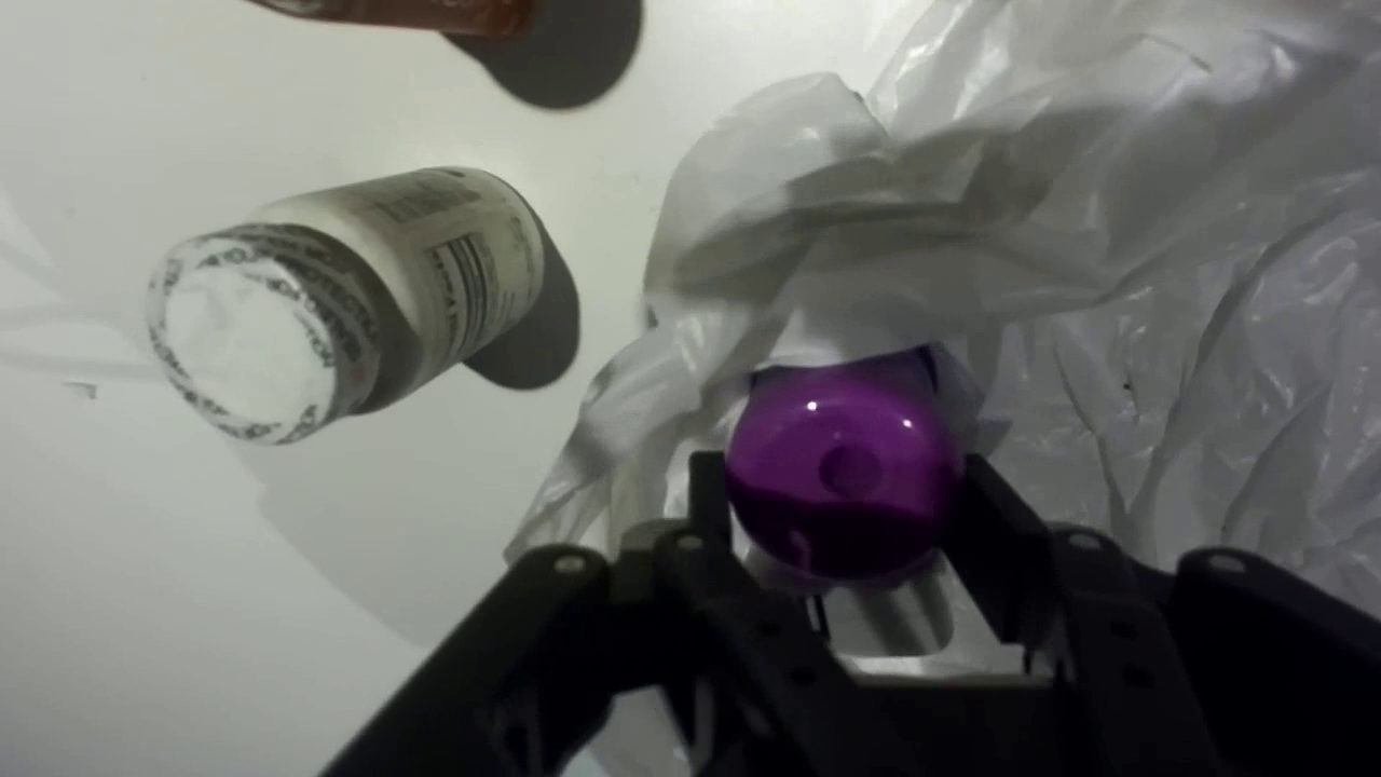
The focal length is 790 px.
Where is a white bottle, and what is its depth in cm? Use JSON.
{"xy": [360, 302], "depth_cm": 14.4}
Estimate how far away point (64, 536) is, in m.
0.314
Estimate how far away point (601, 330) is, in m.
0.217
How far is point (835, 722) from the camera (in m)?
0.079
